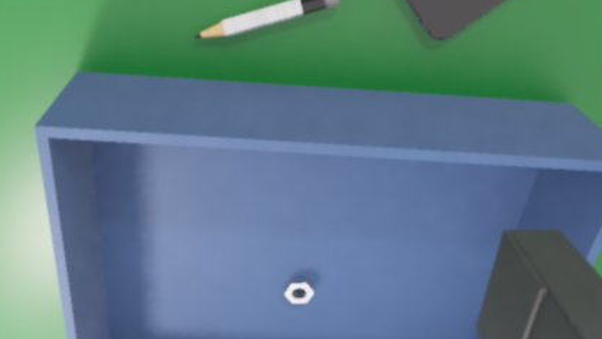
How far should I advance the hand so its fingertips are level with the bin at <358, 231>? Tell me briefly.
Roughly 26.0 centimetres.

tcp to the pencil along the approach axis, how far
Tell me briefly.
25.6 centimetres or so.

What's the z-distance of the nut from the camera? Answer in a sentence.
The nut sits about 44.6 centimetres away.

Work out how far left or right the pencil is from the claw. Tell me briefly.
Close to 2.6 centimetres right.

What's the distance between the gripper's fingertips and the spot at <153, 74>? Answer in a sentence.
It measures 27.6 centimetres.

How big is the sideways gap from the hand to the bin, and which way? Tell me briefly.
Should be 9.2 centimetres right.

